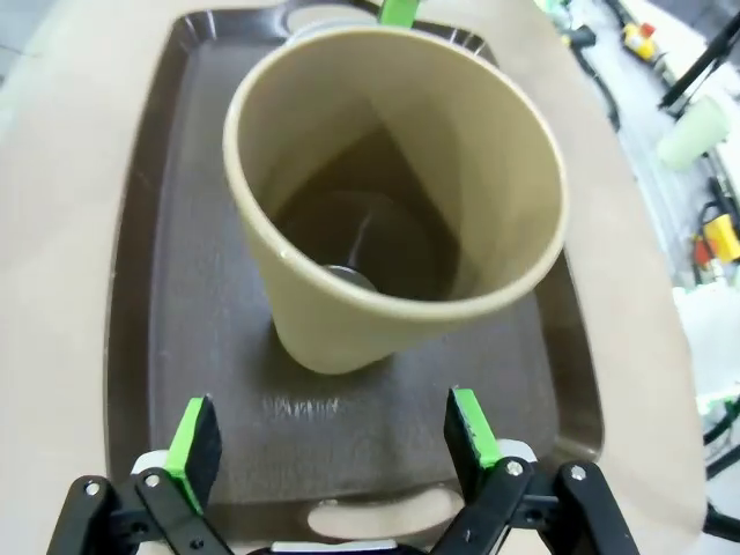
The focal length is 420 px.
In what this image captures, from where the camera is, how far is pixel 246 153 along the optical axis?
0.328 ft

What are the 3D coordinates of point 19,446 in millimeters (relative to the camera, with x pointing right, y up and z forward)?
(-209, -98, 180)

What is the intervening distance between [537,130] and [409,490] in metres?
0.196

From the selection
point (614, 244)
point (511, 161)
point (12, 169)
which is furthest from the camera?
point (614, 244)

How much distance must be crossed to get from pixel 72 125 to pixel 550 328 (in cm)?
39.1

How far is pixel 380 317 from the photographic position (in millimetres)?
83

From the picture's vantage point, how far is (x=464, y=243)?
16.7cm

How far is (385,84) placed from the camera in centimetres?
12.7

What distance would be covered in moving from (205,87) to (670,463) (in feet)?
1.594

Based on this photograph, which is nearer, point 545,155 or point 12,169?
point 545,155

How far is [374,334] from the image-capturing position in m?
0.102

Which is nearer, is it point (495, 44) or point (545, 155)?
point (545, 155)

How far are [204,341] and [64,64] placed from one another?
12.08 inches

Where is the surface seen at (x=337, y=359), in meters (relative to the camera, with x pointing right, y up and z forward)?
(-0.010, -0.030, 0.170)

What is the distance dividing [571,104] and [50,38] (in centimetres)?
55.4

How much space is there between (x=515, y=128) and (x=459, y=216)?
0.052m

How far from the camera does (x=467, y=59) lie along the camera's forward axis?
110mm

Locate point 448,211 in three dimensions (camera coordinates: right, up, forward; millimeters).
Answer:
(36, 31, 168)

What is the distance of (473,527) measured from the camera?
0.075 meters

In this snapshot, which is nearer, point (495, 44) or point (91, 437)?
point (91, 437)

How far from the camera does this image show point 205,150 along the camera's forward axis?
269 millimetres

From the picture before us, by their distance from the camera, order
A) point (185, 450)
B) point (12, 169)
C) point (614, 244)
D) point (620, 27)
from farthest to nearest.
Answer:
point (620, 27)
point (614, 244)
point (12, 169)
point (185, 450)

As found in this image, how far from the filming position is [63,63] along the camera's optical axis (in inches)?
11.00
